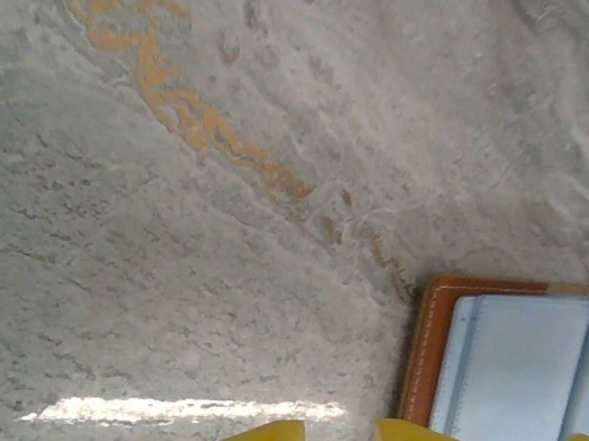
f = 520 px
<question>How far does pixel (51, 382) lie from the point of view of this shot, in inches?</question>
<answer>4.5 in</answer>
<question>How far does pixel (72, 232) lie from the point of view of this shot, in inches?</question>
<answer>4.4 in</answer>
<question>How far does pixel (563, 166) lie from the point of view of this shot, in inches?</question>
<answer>6.8 in</answer>
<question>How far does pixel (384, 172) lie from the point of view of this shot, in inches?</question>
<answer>5.6 in</answer>
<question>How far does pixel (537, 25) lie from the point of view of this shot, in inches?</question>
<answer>6.2 in</answer>
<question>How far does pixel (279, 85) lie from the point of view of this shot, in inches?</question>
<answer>5.0 in</answer>
